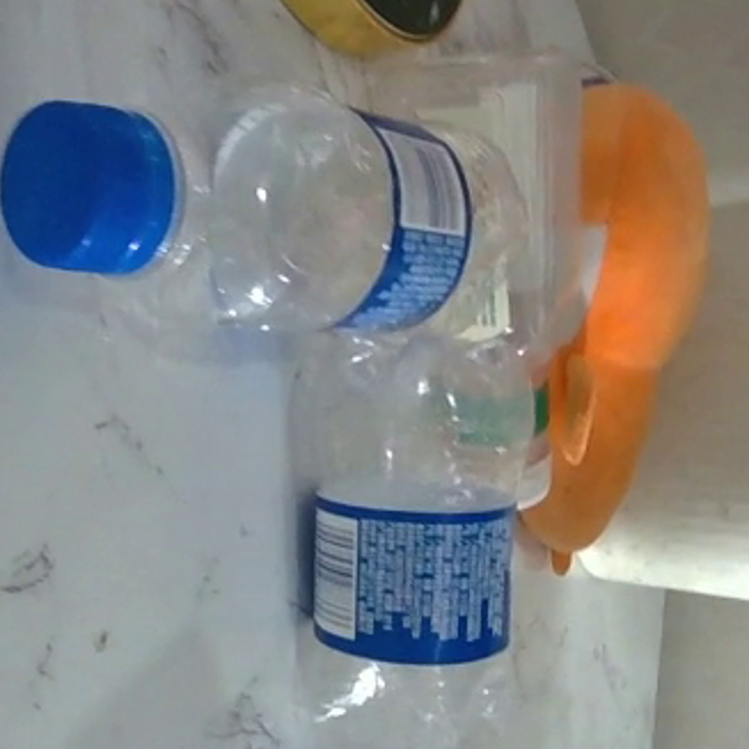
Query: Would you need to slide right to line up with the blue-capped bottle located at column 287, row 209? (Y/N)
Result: N
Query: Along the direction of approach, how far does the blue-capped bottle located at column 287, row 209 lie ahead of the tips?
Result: 0.111 m
